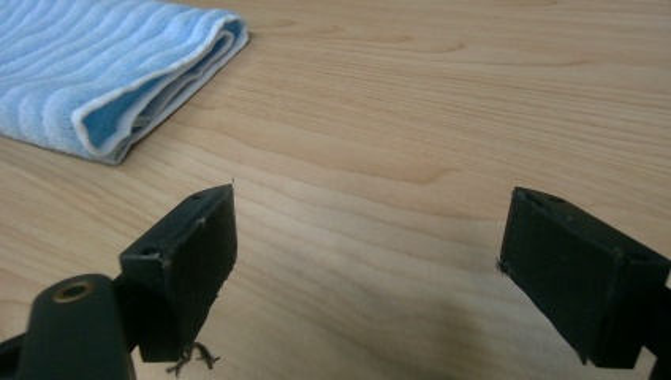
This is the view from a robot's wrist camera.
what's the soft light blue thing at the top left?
a folded towel

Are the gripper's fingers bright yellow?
No, the gripper's fingers are black.

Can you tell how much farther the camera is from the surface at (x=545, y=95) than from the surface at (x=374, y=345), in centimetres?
Something like 5.9 cm.

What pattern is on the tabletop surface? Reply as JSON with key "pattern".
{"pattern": "wood grain"}

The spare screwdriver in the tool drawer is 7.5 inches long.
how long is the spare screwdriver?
7.5 inches

